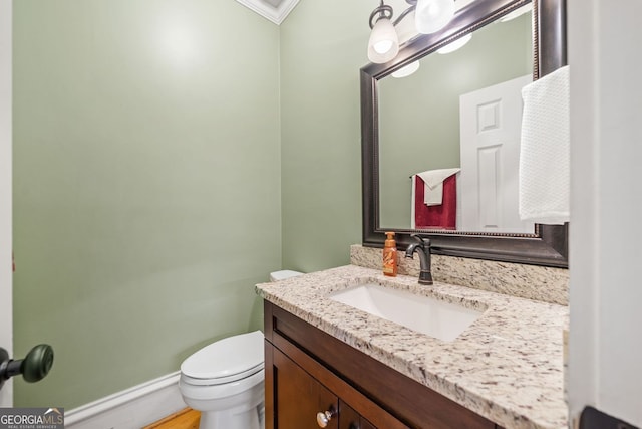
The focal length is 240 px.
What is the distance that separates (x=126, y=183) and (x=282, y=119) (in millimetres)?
1037

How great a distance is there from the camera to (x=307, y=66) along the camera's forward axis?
153 cm

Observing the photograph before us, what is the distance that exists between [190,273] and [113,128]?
0.84m

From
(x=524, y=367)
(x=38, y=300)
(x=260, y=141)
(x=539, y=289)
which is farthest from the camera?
(x=260, y=141)

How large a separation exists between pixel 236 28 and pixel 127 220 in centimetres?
136

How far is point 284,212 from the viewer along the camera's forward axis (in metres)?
1.74

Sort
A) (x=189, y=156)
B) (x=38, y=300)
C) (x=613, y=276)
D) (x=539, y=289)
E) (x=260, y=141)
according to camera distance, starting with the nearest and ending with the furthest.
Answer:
(x=613, y=276) → (x=539, y=289) → (x=38, y=300) → (x=189, y=156) → (x=260, y=141)

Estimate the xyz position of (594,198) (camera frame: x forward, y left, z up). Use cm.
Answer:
(21, -24, 1)

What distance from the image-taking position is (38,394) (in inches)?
40.4

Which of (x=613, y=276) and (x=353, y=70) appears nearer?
(x=613, y=276)

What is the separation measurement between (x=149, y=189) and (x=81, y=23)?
0.79 metres

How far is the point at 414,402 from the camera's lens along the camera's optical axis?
0.43 meters

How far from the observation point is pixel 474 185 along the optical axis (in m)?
0.85

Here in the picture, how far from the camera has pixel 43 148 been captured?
103 cm

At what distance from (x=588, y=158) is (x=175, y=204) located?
1.55m

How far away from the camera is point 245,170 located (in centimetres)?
161

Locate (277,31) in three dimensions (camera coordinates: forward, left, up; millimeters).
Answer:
(1771, 324, 1354)

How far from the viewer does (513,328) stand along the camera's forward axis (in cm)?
53

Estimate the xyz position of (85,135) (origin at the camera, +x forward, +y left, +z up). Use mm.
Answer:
(1115, 1098, 370)

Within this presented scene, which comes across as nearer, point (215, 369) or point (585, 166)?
point (585, 166)

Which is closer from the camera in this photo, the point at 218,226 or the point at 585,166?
the point at 585,166

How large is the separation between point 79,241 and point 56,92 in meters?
0.66

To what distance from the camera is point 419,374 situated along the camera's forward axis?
0.40 meters
